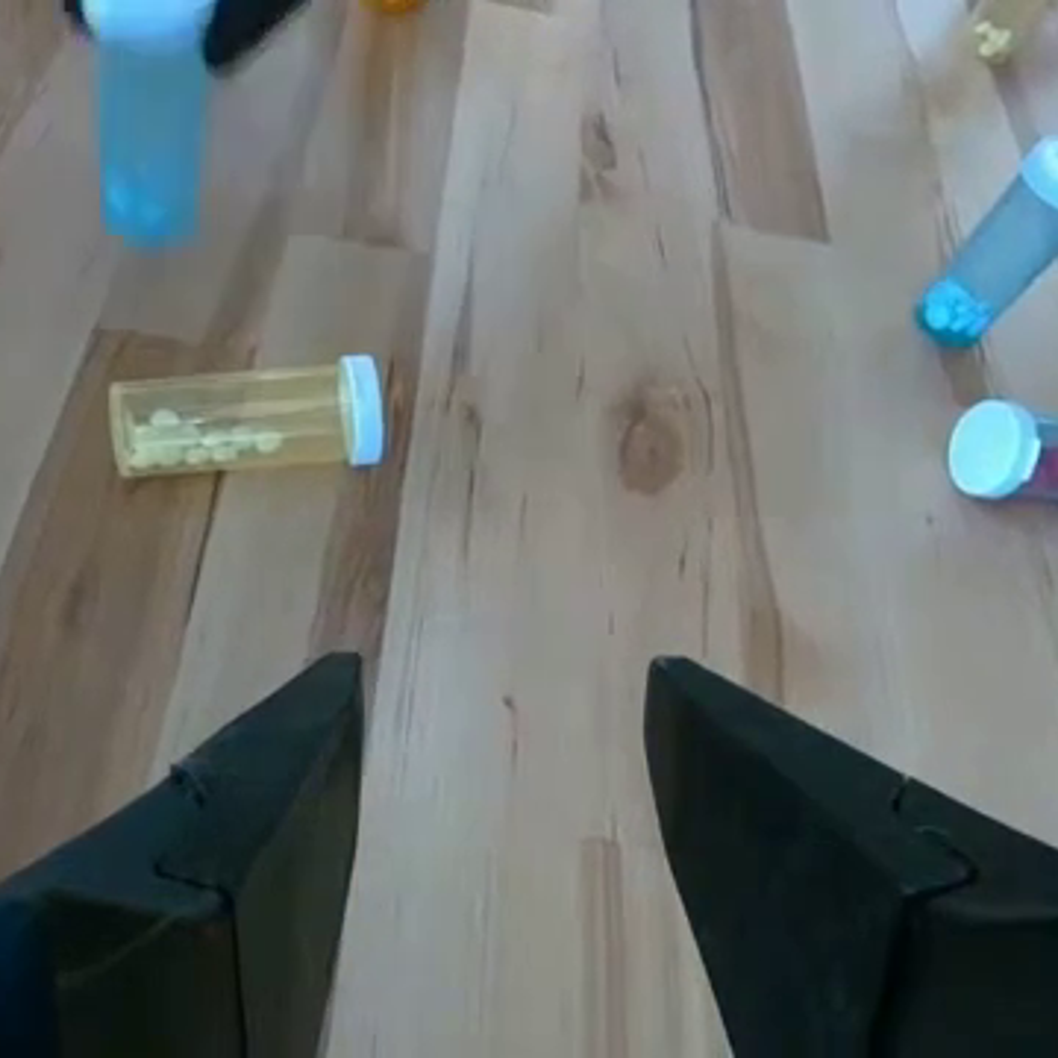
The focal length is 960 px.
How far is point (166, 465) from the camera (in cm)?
23.5
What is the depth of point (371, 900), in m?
0.20
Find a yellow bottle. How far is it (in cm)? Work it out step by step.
Pixel: (248, 418)
Edge pixels: (109, 423), (382, 410)
Size in the image = sqrt((382 - 109)^2 + (423 - 410)^2) = 273 px
Real size ≈ 6.6 cm
Distance = focal length * real size / size in the image = 960 * 6.6 / 273 = 23.2 cm
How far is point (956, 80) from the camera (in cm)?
39.5
